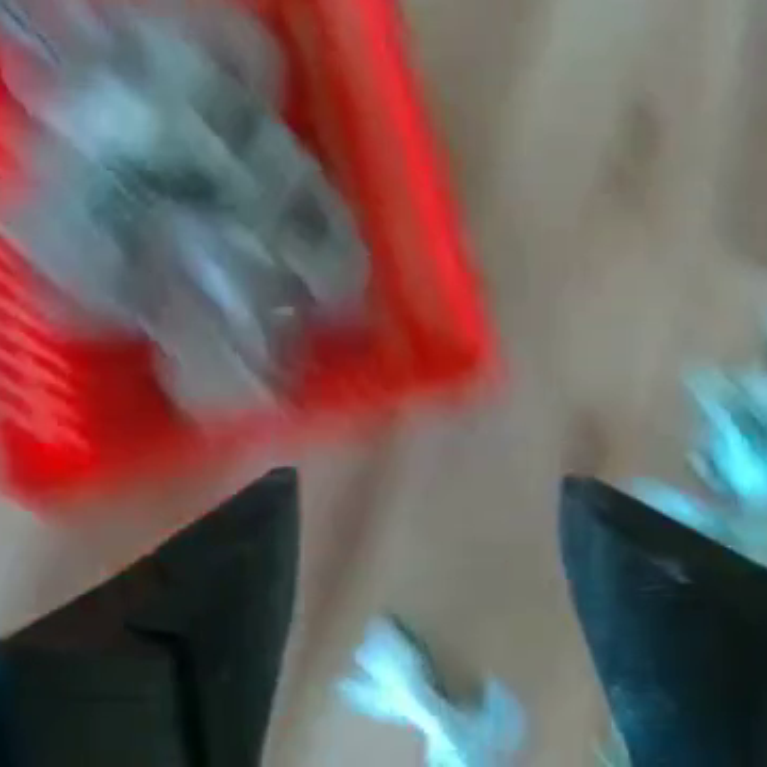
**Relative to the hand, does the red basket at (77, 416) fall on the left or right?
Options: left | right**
left

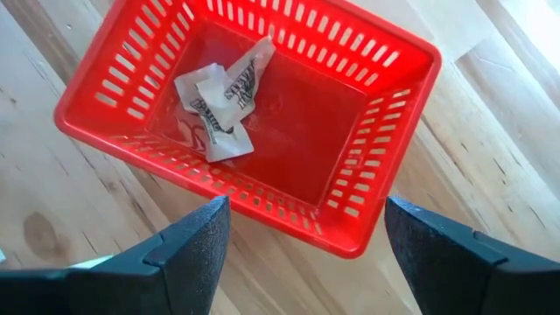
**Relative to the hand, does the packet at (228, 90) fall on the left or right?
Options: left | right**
left

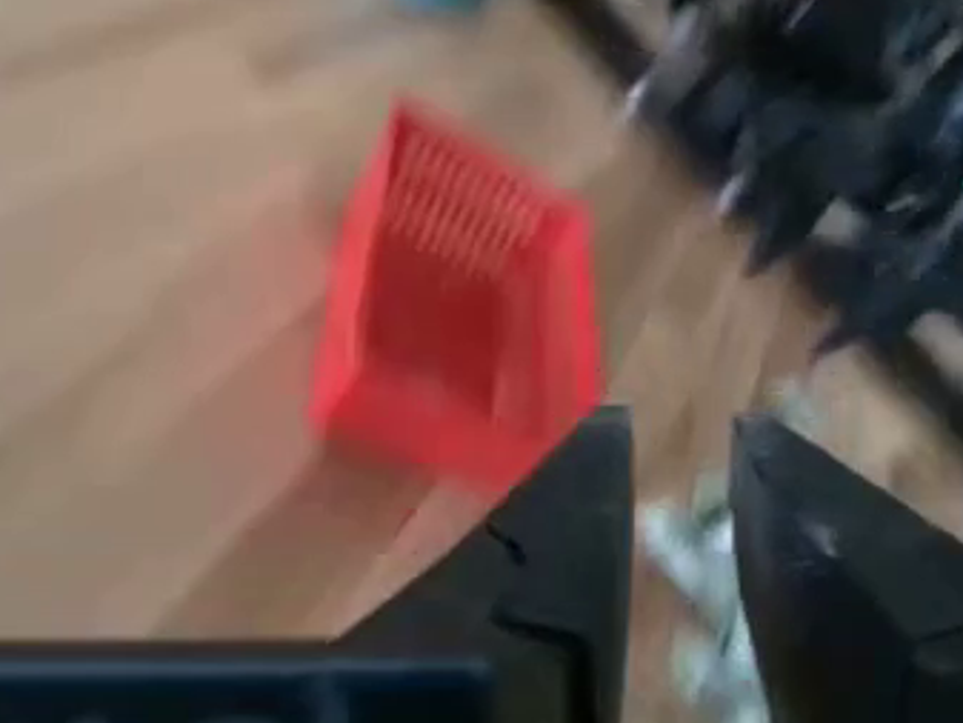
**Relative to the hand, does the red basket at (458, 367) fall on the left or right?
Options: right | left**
left

